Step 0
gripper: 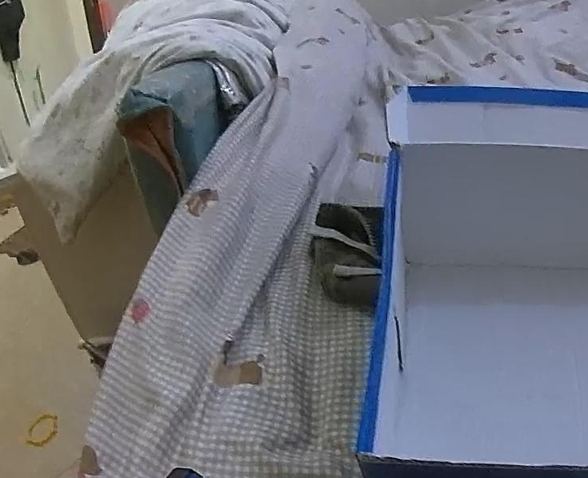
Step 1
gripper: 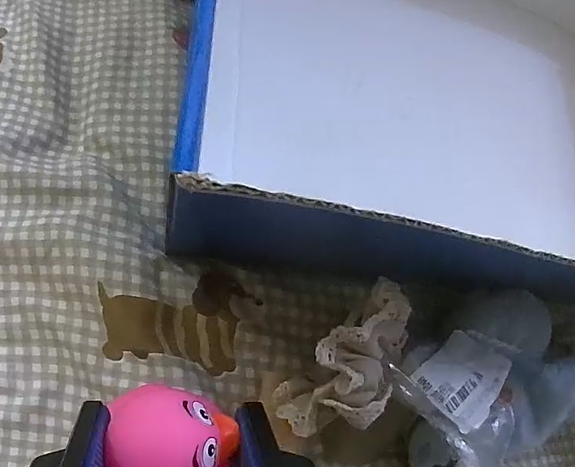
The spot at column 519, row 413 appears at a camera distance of 18.1 centimetres.
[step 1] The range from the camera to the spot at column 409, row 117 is 26.0 centimetres.
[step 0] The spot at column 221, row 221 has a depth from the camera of 50.7 centimetres.
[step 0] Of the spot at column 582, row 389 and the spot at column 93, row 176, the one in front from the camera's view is the spot at column 582, row 389.
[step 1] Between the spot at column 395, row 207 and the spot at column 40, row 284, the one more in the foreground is the spot at column 40, row 284.
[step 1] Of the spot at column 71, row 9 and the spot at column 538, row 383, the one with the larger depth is the spot at column 71, row 9.
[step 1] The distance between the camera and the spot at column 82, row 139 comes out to 22.7 centimetres.
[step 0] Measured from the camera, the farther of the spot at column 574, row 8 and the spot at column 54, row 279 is the spot at column 574, row 8.
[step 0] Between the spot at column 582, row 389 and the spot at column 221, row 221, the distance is 37.1 centimetres.
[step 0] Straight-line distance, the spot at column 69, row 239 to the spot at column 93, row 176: 11.9 centimetres.
